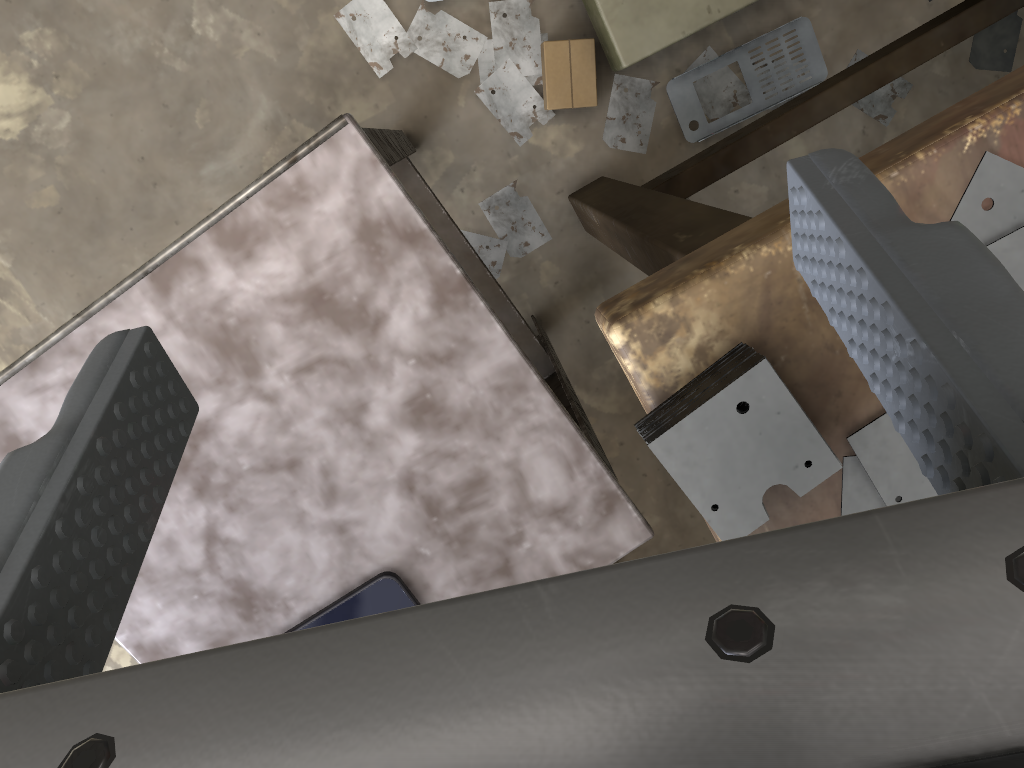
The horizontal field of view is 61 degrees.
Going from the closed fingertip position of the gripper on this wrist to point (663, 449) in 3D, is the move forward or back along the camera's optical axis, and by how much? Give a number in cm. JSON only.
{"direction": "forward", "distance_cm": 25.1}

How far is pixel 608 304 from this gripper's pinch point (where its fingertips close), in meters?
0.306

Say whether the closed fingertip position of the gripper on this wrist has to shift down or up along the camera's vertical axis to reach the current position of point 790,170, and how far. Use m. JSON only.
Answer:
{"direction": "up", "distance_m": 0.018}

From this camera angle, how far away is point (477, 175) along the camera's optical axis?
1.137 m

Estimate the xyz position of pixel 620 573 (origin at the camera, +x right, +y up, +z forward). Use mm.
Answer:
(8, -15, 68)

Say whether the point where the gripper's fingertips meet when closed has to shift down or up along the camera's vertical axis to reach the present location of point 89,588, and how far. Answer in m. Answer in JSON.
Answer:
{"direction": "down", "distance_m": 0.044}

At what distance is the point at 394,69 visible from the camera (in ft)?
3.591

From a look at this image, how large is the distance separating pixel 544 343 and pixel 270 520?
1.693ft

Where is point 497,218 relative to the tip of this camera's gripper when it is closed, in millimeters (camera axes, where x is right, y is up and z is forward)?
(-12, 201, 999)

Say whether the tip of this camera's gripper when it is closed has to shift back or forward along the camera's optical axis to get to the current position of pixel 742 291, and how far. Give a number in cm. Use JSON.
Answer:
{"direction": "forward", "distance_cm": 26.7}

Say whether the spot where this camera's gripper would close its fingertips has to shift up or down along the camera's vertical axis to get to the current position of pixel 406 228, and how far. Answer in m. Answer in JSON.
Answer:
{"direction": "up", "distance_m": 0.078}

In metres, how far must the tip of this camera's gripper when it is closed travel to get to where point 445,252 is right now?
0.388

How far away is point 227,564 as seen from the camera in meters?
0.581

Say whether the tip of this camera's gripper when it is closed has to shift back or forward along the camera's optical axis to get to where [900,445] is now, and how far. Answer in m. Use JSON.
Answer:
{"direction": "forward", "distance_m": 0.291}

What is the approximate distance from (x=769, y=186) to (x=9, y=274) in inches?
39.29

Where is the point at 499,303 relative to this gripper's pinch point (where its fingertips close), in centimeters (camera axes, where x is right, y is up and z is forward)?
(-0.7, 7.4, 82.8)

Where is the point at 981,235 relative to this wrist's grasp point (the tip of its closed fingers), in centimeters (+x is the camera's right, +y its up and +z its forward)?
(23.2, 5.5, 26.6)

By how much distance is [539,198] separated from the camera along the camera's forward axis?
1150 millimetres

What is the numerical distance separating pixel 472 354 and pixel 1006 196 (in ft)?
0.990

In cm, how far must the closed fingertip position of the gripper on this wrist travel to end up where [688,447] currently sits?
27.1
